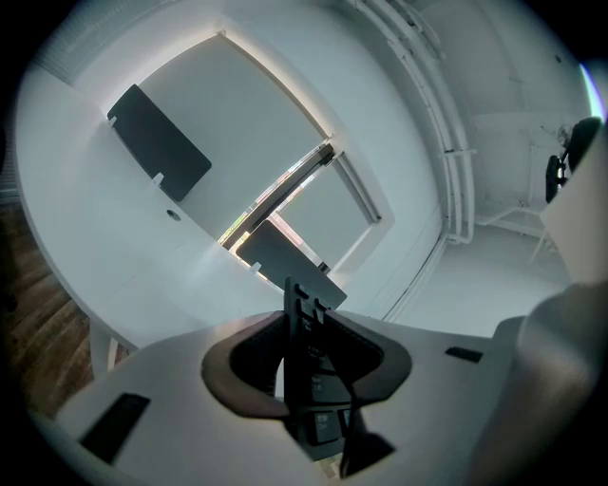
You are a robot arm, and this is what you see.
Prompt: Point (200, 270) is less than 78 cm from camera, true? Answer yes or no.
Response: Yes.

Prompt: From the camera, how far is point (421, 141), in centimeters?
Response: That's 104.0 cm.

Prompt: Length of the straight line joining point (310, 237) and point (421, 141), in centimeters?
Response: About 153.7 cm apart.

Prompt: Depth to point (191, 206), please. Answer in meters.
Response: 0.661 m or so.

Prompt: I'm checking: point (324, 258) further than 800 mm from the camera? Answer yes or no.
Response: Yes.

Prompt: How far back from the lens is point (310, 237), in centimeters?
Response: Around 104.9 cm.

